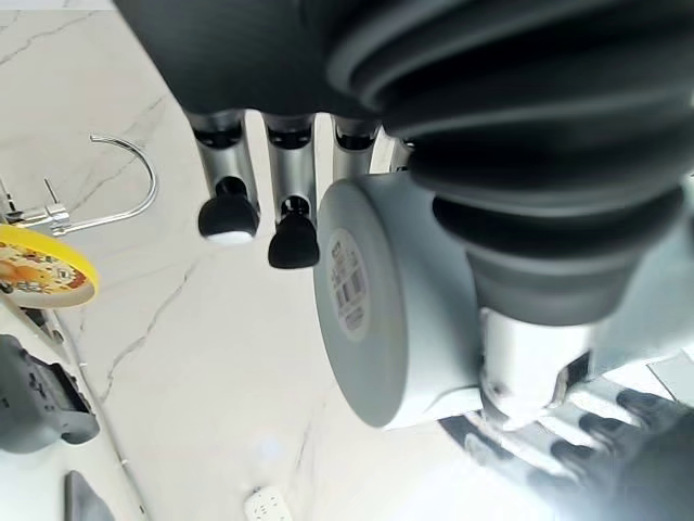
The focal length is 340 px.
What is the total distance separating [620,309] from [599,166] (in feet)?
0.210

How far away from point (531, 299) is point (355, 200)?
0.059 metres

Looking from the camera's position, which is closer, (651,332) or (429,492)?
(651,332)

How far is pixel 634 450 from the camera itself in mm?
117

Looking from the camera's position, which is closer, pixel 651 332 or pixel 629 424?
pixel 651 332

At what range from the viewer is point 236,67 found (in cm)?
7.0

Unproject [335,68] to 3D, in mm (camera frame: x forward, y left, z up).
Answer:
(63, 3, 39)

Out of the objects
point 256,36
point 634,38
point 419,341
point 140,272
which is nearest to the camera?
point 634,38

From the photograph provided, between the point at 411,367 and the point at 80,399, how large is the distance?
0.381 meters

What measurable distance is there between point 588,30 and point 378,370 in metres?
0.091

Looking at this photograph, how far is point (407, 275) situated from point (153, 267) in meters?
0.802

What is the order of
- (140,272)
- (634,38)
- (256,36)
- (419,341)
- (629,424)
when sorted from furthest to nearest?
(140,272) → (629,424) → (419,341) → (256,36) → (634,38)

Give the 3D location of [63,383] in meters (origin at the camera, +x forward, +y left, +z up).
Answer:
(0.324, 0.275, -0.099)

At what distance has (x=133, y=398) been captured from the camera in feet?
2.046

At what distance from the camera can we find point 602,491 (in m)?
0.117

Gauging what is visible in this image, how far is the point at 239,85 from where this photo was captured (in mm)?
76

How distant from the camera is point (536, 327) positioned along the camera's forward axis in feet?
0.233

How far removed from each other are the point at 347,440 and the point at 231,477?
0.785 feet

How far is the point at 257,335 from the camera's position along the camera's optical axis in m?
0.768

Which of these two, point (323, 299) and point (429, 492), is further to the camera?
point (429, 492)

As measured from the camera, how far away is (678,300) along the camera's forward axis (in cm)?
10.1

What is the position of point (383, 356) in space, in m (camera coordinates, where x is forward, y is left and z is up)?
(0.102, -0.010, -0.023)

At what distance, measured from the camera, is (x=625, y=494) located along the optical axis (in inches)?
4.43
